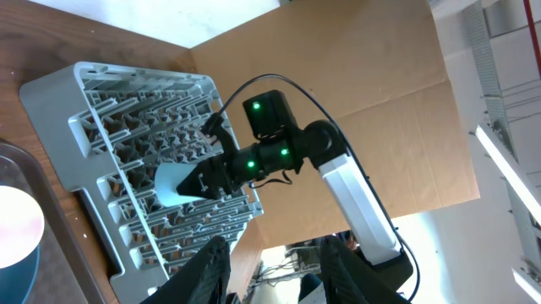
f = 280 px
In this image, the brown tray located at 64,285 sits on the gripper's left.
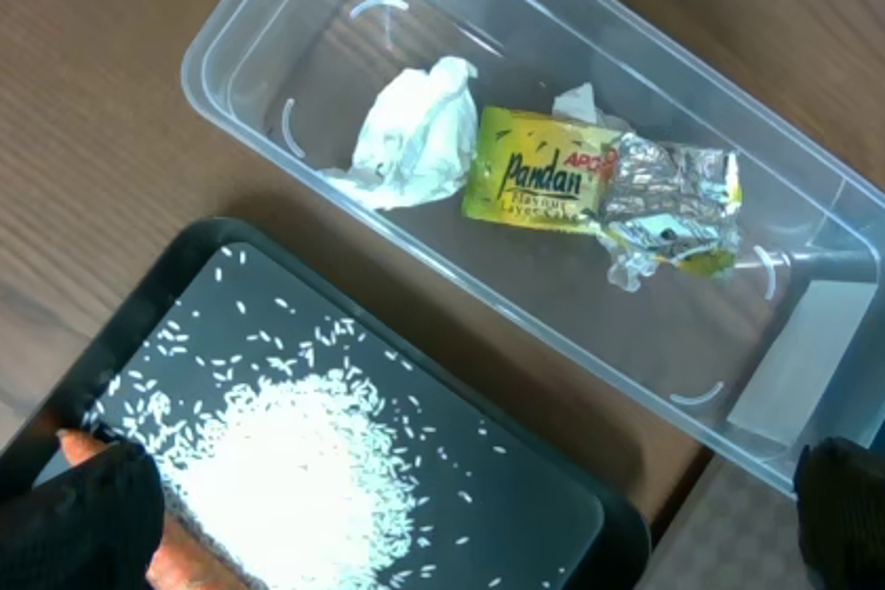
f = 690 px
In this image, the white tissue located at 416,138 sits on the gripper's left.
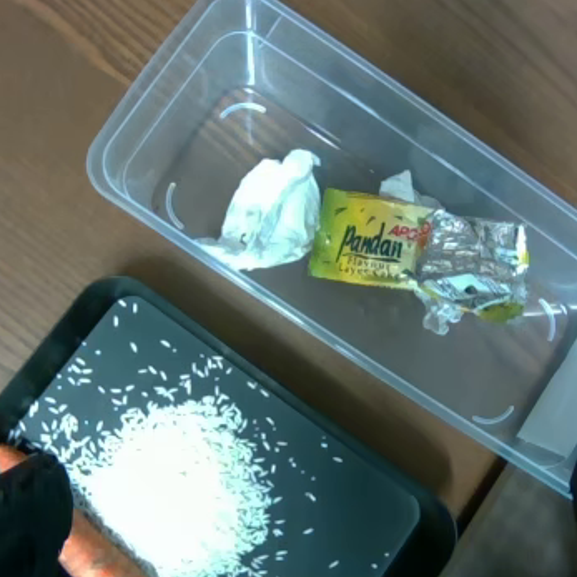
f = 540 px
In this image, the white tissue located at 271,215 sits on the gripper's left.
